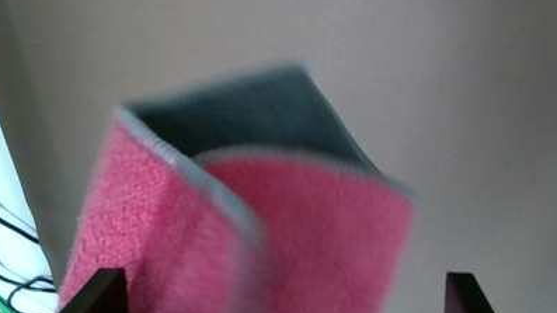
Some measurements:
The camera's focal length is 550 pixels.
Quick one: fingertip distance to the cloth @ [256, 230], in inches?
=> 1.3 inches
